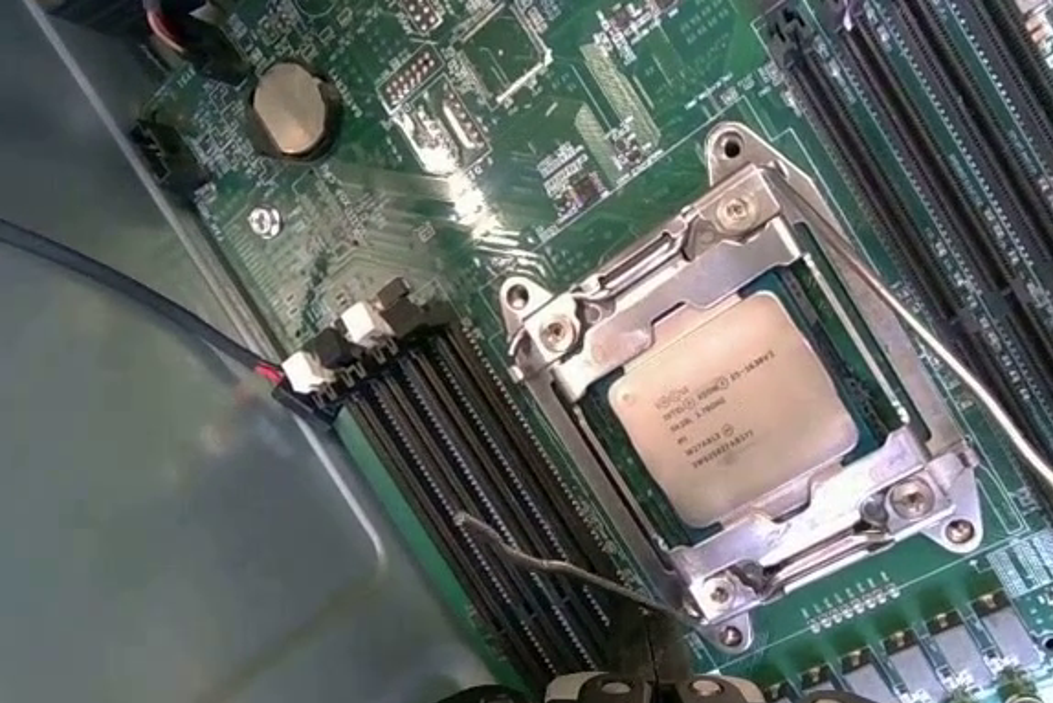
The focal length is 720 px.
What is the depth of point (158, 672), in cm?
12.2
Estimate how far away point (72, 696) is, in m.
0.109
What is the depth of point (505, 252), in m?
0.168
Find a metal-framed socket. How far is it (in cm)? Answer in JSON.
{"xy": [551, 334], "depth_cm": 16.4}
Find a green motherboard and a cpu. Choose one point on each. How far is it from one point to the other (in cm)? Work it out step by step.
Green motherboard: at (606, 111), depth ≈ 15.5 cm
Cpu: at (734, 408), depth ≈ 15.4 cm
Difference in the image plane ≈ 7.0 cm
Depth difference = 15.5 - 15.4 = 0.1 cm
Distance = sqrt(difference in the image plane^2 + depth difference^2) = sqrt(7.0^2 + 0.1^2) = 7.0 cm
